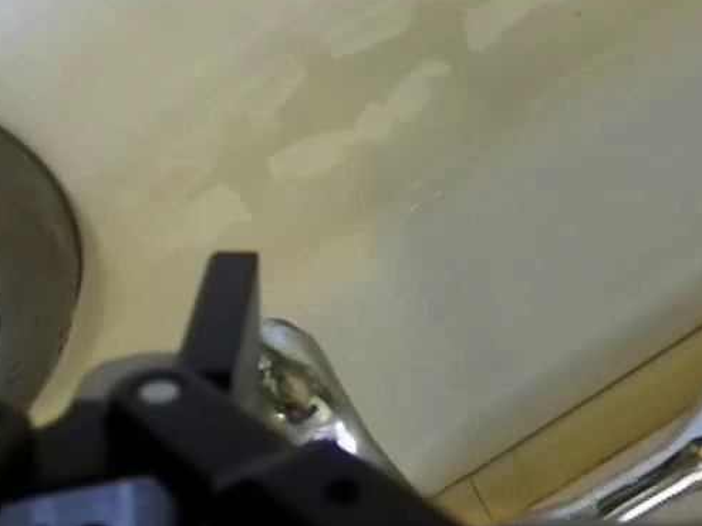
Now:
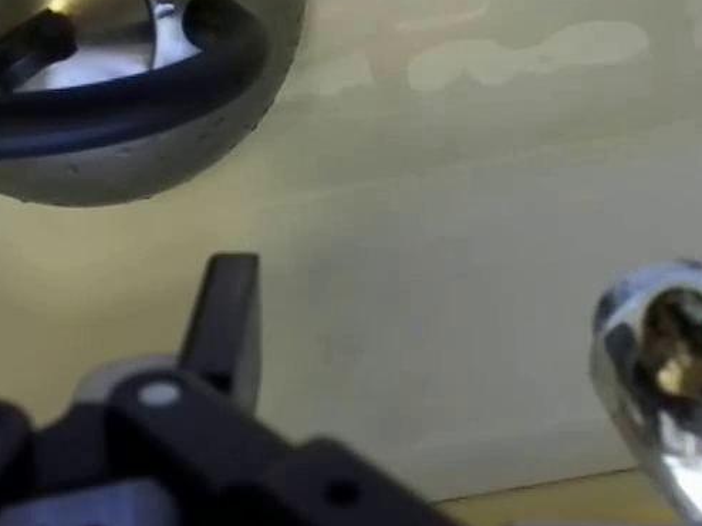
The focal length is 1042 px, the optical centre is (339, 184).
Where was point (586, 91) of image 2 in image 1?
[330, 192]
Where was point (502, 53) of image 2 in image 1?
[250, 191]
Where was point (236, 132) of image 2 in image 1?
[46, 359]
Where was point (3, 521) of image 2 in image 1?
on the gripper
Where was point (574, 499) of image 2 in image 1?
out of view
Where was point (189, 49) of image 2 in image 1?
out of view
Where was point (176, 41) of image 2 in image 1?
out of view
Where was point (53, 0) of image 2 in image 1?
out of view
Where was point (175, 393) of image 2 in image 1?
on the gripper
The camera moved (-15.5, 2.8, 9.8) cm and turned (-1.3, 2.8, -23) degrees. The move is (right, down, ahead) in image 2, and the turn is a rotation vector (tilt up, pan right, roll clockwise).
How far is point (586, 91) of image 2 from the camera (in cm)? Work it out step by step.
Match in image 1: (330, 192)
Lens distortion: small
With the camera's turn undone = (330, 192) rotated by (1.3, -2.8, 23) degrees = (283, 155)
Disparity in x = 283 - 586 = -303 px
Pixels from centre = 283 - 339 = -56 px
Depth = (focal length * move right - pixels from centre * move ahead) / disparity = (1042 * (-15.5) - (-56) * 9.8) / (-303) = (-16151 - (-548.8)) / (-303) = -15602.2 / (-303) = 51.5 cm
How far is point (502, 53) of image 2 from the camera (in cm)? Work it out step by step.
Match in image 1: (250, 191)
Lens distortion: small
With the camera's turn undone = (250, 191) rotated by (1.3, -2.8, 23) degrees = (209, 122)
Disparity in x = 209 - 502 = -293 px
Pixels from centre = 209 - 339 = -130 px
Depth = (focal length * move right - pixels from centre * move ahead) / disparity = (1042 * (-15.5) - (-130) * 9.8) / (-293) = (-16151 - (-1274)) / (-293) = -14877 / (-293) = 50.8 cm
